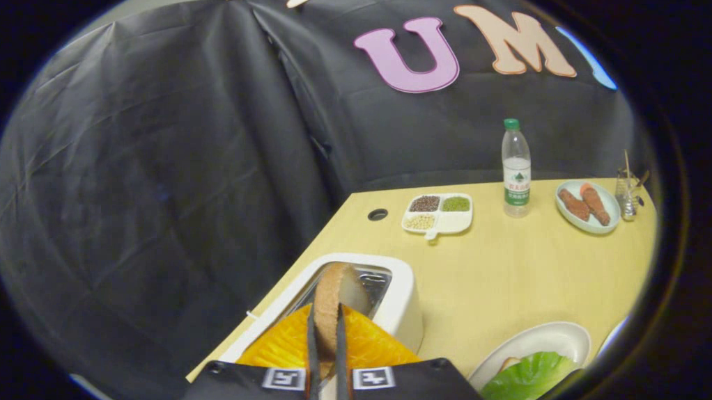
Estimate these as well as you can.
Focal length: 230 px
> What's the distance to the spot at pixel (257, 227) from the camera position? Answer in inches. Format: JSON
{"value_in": 26.1}
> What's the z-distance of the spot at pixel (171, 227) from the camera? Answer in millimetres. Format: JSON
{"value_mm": 440}
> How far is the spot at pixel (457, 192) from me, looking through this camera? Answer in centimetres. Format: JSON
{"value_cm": 62.4}
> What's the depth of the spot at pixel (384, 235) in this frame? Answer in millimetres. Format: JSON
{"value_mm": 539}
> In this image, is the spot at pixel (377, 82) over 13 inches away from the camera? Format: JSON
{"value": true}
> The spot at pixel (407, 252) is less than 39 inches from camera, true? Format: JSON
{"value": true}
